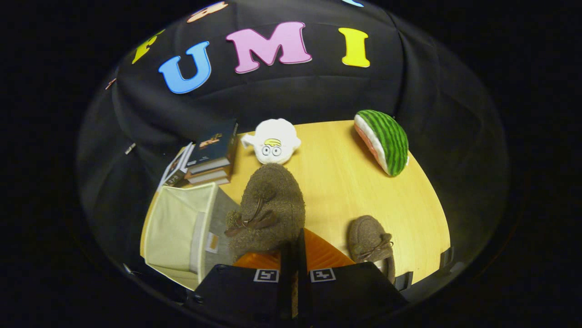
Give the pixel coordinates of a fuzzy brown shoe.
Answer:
[268, 207]

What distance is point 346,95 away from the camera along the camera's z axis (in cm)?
67.6

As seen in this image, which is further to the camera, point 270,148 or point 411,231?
point 270,148

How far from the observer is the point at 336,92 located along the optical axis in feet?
2.154

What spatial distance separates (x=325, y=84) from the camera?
61.8 cm

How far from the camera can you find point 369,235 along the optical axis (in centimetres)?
24.7

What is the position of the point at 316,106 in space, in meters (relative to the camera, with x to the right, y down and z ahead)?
(0.110, -0.377, 0.713)

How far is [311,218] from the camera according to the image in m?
0.360

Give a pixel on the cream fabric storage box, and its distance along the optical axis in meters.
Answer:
(180, 228), 0.294 meters

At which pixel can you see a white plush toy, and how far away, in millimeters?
[273,140], 457 millimeters

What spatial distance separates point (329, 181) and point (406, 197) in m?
0.251

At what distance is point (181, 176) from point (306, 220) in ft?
1.533

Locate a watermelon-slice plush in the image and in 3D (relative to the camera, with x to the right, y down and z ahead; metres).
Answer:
(384, 140), at (0.262, -0.096, 0.374)

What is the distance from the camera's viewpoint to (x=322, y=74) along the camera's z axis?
574mm

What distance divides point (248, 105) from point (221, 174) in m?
0.438

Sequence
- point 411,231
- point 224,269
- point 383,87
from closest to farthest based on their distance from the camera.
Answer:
point 224,269 < point 411,231 < point 383,87

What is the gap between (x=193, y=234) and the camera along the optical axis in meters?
0.340

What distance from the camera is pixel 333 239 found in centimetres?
31.0

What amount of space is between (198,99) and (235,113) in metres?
0.231

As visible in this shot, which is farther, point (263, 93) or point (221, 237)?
point (263, 93)

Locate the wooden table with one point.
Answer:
[345, 182]

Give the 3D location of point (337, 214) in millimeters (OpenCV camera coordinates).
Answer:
(107, 131, 354)
